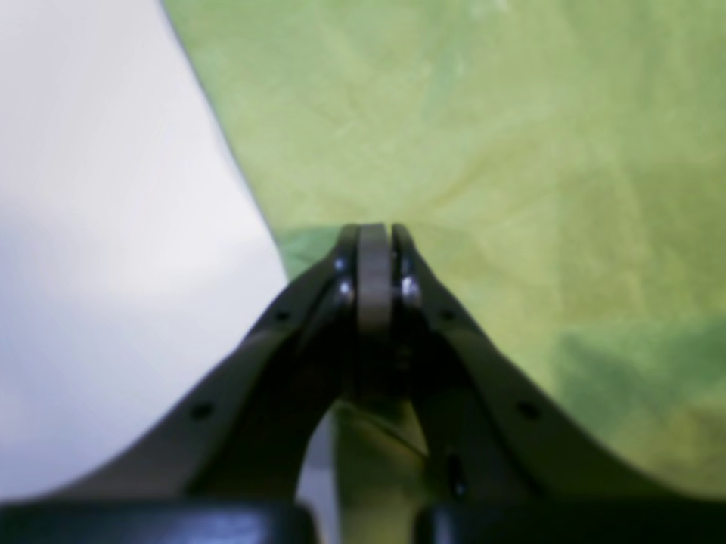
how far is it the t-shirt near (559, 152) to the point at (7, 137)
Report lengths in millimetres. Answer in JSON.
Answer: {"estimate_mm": 172}
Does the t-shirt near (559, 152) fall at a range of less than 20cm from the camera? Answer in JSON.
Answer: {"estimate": true}
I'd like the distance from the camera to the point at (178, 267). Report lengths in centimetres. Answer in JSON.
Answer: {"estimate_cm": 12.3}
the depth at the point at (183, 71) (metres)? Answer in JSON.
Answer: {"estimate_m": 0.121}
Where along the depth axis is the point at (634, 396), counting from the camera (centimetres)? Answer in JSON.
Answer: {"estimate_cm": 12.0}
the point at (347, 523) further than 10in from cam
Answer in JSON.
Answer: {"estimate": false}
